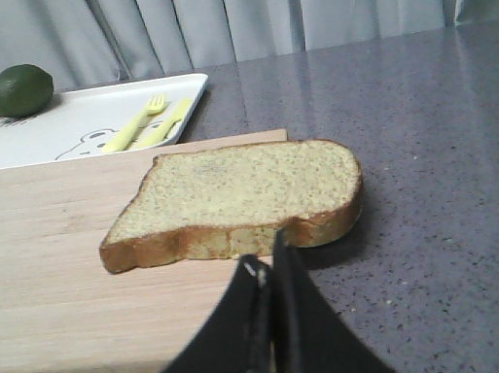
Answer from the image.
Prompt: aligned with the bread within 3 centimetres? Yes or no?
Response: no

Prompt: distance gripper fingertips→the board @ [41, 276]?
Response: 20.1 centimetres

Prompt: Measured only along the gripper's pointing direction, how far away from the fingertips is the bread?
Response: 15.7 centimetres

